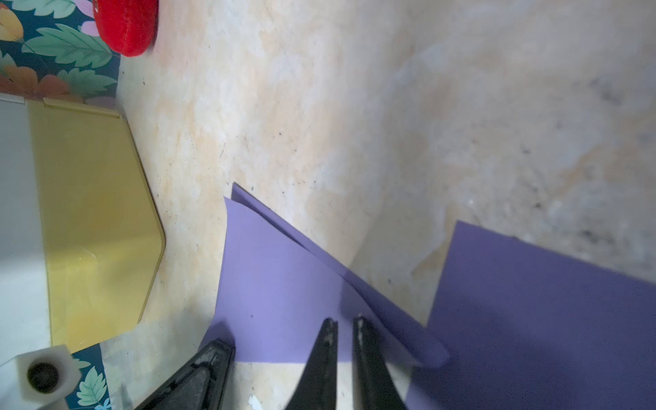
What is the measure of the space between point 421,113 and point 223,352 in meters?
0.172

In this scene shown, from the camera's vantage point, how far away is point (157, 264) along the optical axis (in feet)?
0.822

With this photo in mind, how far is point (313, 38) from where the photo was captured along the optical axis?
10.7 cm

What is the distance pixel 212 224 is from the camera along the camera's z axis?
6.96 inches

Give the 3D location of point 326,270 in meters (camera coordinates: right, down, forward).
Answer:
(-0.005, 0.030, 0.106)

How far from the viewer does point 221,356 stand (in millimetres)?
147

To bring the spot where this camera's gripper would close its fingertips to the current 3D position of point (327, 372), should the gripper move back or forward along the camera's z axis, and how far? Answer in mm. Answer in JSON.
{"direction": "back", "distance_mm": 26}

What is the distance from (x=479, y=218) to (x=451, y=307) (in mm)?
30

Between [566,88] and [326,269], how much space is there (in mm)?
98

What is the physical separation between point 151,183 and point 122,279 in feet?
0.314

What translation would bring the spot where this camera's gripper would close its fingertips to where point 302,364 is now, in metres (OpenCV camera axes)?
(-0.020, 0.031, 0.027)

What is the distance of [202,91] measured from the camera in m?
0.174

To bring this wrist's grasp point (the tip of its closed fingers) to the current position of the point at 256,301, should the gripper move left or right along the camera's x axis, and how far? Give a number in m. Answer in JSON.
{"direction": "left", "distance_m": 0.051}

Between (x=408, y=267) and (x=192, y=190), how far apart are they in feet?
0.614

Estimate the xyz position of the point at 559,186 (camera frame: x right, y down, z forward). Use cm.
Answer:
(5.8, -0.3, 6.1)

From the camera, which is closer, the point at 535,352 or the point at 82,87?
the point at 535,352

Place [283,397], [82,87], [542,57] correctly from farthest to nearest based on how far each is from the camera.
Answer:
[82,87] > [283,397] > [542,57]

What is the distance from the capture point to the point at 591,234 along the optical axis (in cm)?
5.8

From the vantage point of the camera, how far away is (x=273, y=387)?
0.141m

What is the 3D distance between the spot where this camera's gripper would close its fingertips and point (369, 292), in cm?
1.9

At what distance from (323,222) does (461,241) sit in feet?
0.192

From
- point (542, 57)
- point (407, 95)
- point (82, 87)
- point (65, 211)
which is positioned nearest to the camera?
point (542, 57)

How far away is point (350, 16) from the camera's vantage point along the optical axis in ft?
0.313

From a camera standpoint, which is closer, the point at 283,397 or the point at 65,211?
the point at 283,397

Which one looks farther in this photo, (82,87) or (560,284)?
(82,87)

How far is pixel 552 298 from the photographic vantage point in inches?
2.47

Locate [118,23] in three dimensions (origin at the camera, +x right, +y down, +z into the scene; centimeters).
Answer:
(-18.6, -13.9, 19.4)
